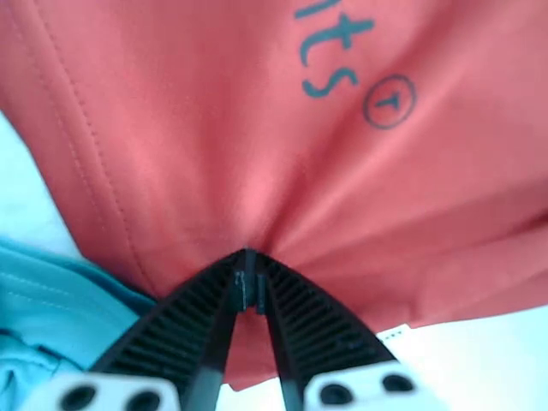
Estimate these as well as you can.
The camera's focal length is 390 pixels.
farther of the spot at [482, 256] and the red shirt at [257, 129] - the spot at [482, 256]
foreground pick, the spot at [468, 347] vs the spot at [199, 48] - the spot at [199, 48]
the spot at [110, 135] z-depth - 11 cm
the spot at [413, 319] distance to camera - 14 cm
shallower of the spot at [110, 160] and the spot at [475, 304] - the spot at [110, 160]
Euclidean the red shirt at [257, 129]–the spot at [468, 347] - 10 cm
the spot at [110, 160] to the spot at [413, 319] dist - 11 cm
